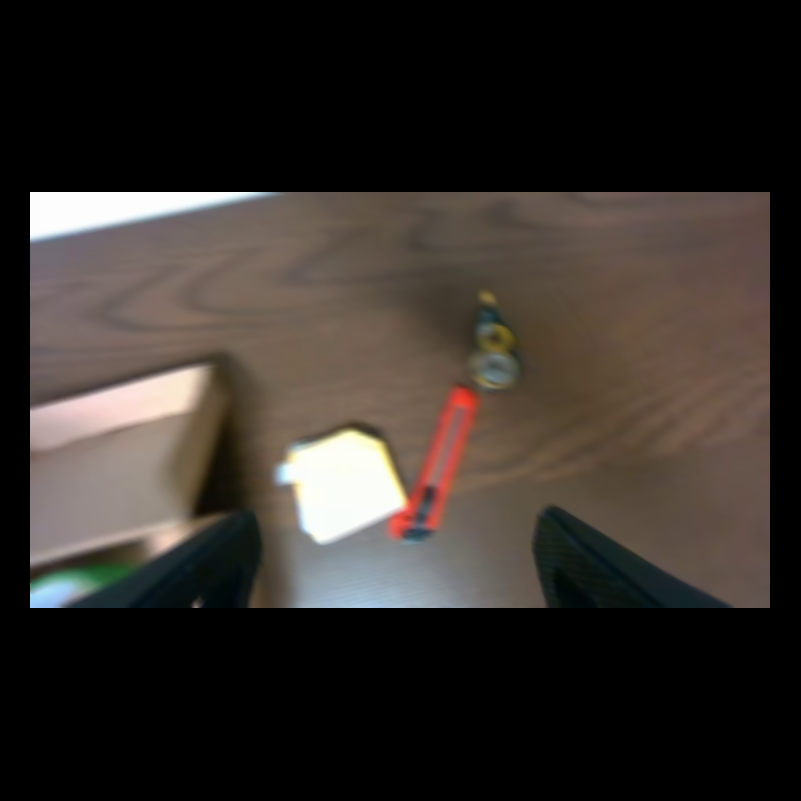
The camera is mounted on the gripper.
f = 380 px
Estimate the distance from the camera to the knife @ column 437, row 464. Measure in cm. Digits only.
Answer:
34.0
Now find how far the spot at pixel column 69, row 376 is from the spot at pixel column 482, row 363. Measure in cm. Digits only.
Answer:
41.1
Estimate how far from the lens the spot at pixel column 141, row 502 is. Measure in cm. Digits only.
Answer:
26.5
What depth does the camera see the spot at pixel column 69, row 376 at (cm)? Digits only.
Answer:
37.5
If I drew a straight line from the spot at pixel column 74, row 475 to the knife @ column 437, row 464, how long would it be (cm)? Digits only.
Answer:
30.3
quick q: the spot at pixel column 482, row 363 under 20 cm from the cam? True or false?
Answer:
False
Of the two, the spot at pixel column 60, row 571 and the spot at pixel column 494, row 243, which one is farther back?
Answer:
spot at pixel column 494, row 243
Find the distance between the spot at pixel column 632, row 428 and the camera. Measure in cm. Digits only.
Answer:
34.5
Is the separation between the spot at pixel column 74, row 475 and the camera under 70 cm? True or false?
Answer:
True
